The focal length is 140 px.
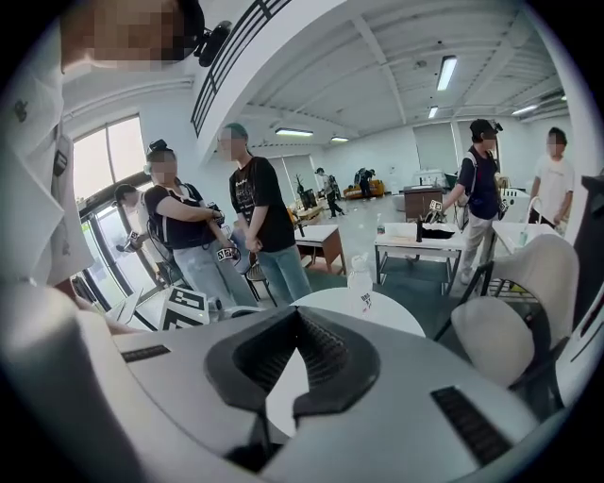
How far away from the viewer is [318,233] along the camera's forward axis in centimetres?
166.7

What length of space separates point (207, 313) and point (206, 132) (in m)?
3.247

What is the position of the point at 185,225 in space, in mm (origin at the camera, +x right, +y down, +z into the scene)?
(-716, -66, 753)

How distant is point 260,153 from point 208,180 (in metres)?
1.870

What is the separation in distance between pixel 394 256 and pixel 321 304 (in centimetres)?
127.2

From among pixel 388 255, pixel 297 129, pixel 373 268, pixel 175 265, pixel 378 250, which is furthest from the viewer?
pixel 297 129

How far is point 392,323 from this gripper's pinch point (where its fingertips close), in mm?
414

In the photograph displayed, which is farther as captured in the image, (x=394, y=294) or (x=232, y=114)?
(x=232, y=114)

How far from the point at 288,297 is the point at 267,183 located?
87.7 cm

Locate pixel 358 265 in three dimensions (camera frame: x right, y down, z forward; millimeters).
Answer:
(133, 67, 309)

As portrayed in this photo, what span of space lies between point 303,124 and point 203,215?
11.803 ft

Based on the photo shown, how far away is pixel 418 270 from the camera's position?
105.3 centimetres

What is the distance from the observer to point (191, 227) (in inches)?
30.79

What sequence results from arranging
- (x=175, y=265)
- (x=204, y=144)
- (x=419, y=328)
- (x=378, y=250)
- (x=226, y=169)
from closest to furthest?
(x=419, y=328) → (x=175, y=265) → (x=378, y=250) → (x=204, y=144) → (x=226, y=169)

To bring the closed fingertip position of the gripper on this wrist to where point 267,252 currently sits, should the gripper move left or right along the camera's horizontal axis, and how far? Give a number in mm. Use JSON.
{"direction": "left", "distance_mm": 201}

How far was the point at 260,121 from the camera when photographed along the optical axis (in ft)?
7.782

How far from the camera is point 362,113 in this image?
9.810 ft

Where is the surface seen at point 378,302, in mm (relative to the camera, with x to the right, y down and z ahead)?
(268, 224, 423)

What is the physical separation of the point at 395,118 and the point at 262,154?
4.501 meters

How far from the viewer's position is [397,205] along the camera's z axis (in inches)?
137.89

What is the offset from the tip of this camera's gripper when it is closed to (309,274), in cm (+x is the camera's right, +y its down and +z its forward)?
(12.4, 43.7, 166.5)

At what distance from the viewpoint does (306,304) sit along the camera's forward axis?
511mm

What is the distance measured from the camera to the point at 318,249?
5.893ft

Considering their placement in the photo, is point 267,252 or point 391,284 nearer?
point 267,252

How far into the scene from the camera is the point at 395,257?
1332 mm

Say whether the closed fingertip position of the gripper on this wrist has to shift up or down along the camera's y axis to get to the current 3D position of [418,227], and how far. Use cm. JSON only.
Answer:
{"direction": "up", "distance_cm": 11.5}

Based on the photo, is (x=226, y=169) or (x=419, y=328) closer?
(x=419, y=328)
